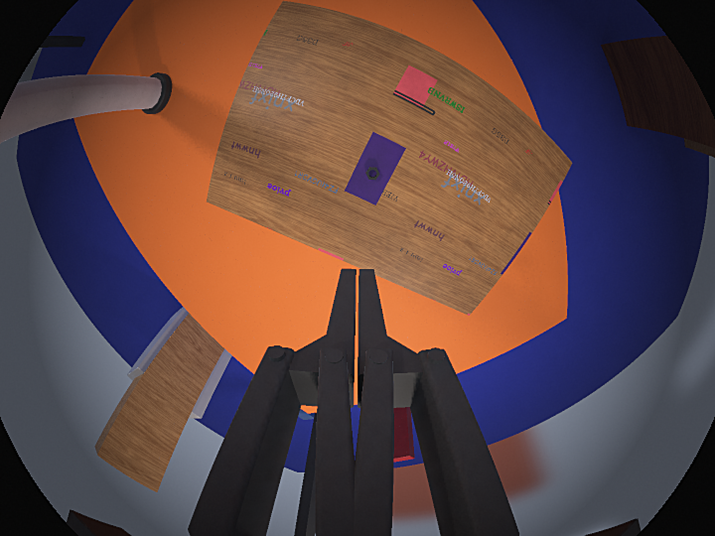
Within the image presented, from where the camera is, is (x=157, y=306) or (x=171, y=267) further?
(x=157, y=306)

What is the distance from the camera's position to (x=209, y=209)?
40.5cm

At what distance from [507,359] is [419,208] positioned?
6.346ft

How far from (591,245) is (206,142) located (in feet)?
6.744

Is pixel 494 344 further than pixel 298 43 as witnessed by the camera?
Yes

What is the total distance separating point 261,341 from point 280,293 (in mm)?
186

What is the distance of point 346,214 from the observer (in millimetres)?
402

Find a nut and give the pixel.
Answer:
[374,177]

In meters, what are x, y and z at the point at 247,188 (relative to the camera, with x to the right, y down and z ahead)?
(-0.196, -0.142, 0.383)

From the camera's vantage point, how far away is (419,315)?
0.503 metres

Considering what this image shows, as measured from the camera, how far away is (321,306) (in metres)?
0.503

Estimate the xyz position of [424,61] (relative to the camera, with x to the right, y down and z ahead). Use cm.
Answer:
(10.3, -31.9, 26.5)

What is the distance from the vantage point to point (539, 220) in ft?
1.238

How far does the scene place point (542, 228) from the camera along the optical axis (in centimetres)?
38.5

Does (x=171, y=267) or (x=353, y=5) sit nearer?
(x=353, y=5)

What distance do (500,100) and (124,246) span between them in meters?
2.376

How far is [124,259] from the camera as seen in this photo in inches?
54.01

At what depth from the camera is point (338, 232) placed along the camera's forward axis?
1.375 feet
